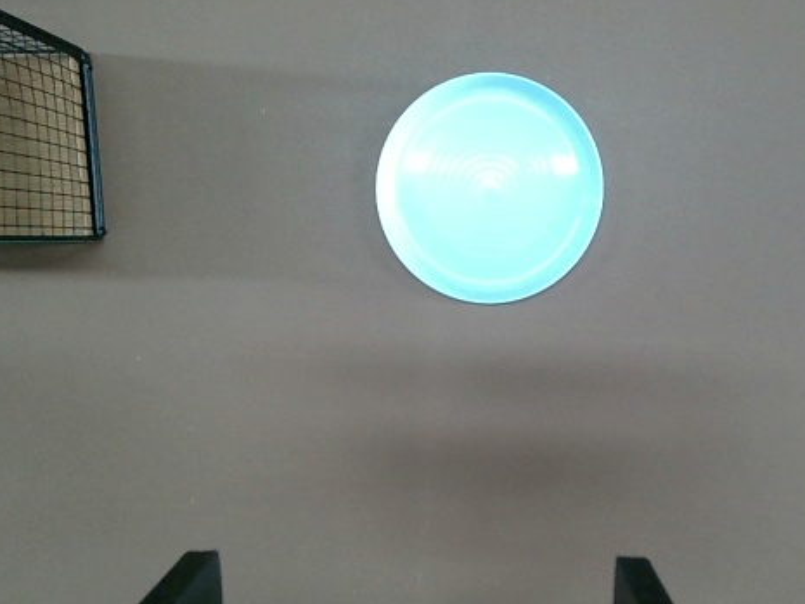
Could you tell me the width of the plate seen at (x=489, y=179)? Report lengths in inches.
approx. 7.3 in
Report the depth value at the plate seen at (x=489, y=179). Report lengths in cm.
approx. 55.7 cm
